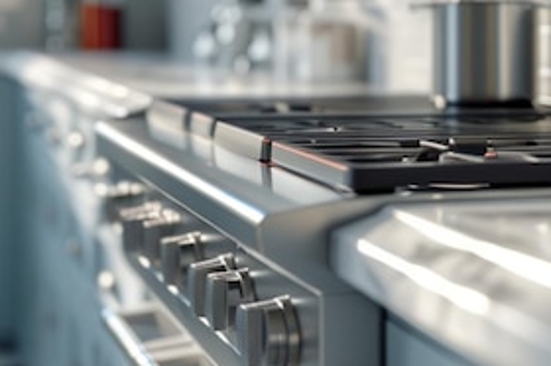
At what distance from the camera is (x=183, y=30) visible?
529 cm

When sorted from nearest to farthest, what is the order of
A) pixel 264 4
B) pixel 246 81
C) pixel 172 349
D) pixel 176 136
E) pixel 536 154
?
pixel 536 154 < pixel 172 349 < pixel 176 136 < pixel 246 81 < pixel 264 4

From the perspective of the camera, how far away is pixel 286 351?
1.24 metres

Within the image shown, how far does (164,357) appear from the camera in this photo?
180 cm

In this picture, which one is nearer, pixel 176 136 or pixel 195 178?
pixel 195 178

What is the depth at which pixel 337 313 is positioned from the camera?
1.17 meters

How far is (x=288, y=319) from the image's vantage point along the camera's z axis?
1.25m

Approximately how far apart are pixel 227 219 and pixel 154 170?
1.53 feet

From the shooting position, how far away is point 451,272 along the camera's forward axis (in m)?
0.96

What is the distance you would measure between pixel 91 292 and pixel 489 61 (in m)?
1.12

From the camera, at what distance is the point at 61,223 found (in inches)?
143

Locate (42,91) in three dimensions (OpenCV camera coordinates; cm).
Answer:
(-59, -23, 401)

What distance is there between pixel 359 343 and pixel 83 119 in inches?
82.9

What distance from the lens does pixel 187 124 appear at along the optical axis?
212 cm

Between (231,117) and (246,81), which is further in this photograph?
(246,81)

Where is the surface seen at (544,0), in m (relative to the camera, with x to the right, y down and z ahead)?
(0.43, -0.29, 2.46)

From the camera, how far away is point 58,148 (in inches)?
145

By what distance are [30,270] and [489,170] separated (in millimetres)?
3227

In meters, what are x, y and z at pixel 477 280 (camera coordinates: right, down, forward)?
(0.12, 0.06, 0.93)

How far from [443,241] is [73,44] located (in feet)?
15.4

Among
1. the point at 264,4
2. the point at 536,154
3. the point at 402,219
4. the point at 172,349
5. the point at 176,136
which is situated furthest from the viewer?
the point at 264,4

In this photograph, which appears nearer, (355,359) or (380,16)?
(355,359)

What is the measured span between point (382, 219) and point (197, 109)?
109 centimetres
